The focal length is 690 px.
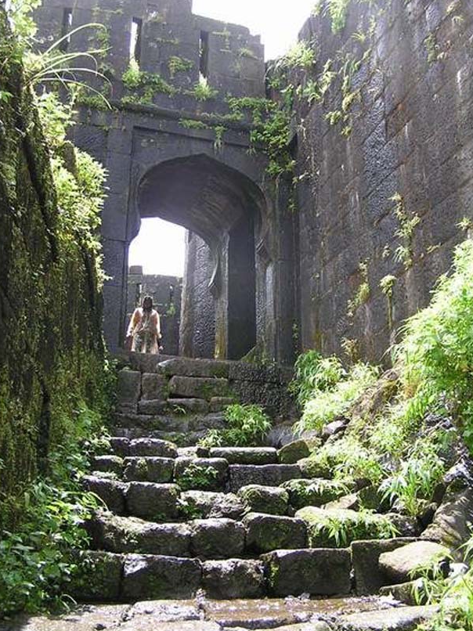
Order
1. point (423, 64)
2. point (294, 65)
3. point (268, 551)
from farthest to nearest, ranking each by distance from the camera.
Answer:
point (294, 65) → point (423, 64) → point (268, 551)

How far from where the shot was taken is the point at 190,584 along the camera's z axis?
350 cm

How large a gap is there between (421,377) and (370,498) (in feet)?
2.87

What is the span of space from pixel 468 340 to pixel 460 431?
581mm

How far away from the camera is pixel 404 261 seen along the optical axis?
22.2 feet

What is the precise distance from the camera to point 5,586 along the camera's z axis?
274 centimetres

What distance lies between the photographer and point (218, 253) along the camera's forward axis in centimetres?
1249

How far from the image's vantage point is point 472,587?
2.80 m

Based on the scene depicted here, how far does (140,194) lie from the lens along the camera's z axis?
10771 mm

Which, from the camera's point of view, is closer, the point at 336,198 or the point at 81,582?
the point at 81,582

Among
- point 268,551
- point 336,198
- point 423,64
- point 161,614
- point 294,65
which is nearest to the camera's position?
point 161,614

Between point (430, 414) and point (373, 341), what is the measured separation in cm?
267

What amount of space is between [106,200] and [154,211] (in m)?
2.54

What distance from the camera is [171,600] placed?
10.9 feet

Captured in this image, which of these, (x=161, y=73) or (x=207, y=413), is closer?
(x=207, y=413)

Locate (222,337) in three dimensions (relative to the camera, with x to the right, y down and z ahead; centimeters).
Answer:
(-23, 37, 1162)

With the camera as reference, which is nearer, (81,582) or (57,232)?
(81,582)

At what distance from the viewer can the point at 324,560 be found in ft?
11.9

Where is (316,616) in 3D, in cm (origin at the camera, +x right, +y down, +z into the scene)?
(36, 135, 306)

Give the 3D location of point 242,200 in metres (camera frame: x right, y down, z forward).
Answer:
(0.09, -1.82, 10.82)

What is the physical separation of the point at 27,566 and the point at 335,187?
662cm

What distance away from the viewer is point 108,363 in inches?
300

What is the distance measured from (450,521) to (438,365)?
975 millimetres
